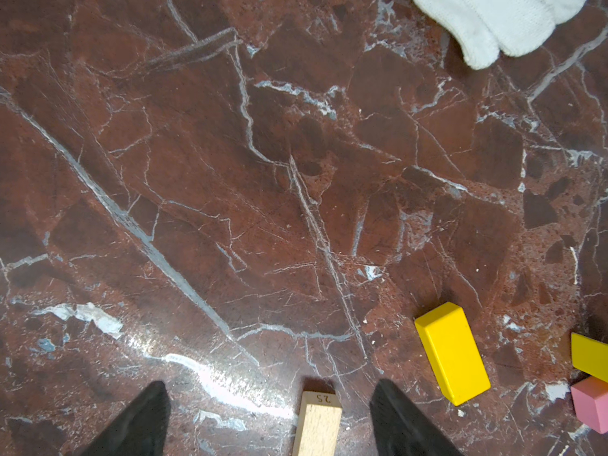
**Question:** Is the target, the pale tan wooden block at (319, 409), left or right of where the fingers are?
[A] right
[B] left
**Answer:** A

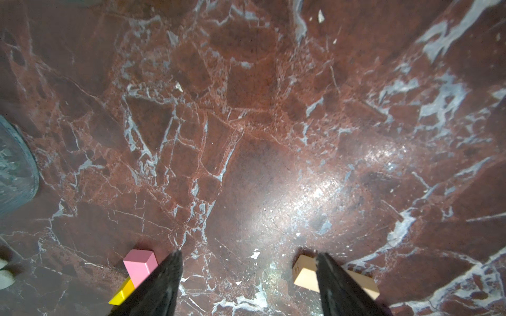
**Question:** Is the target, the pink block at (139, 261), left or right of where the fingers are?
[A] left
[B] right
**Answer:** A

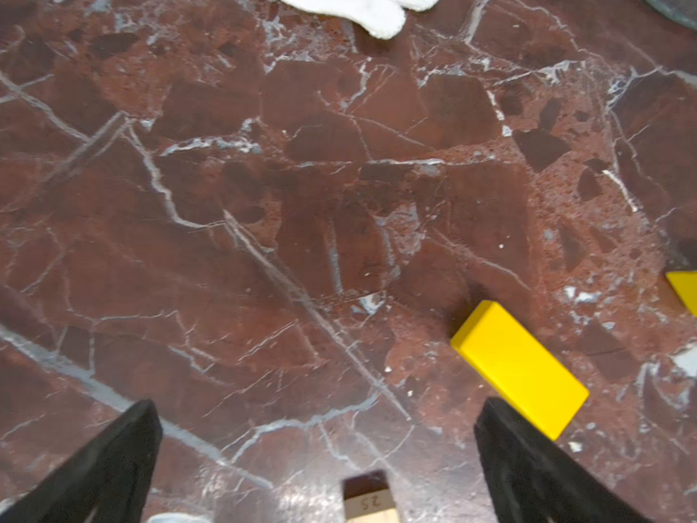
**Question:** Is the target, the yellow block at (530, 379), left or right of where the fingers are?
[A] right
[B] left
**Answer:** A

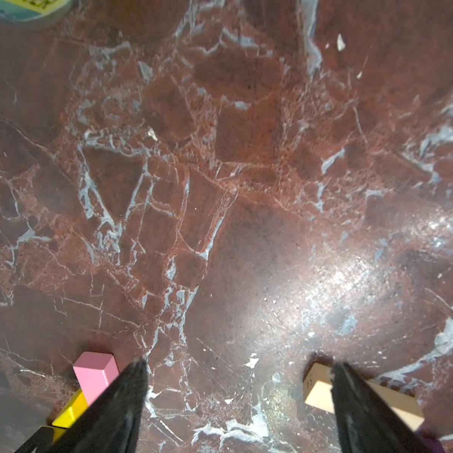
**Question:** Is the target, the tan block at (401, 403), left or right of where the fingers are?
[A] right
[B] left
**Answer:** A

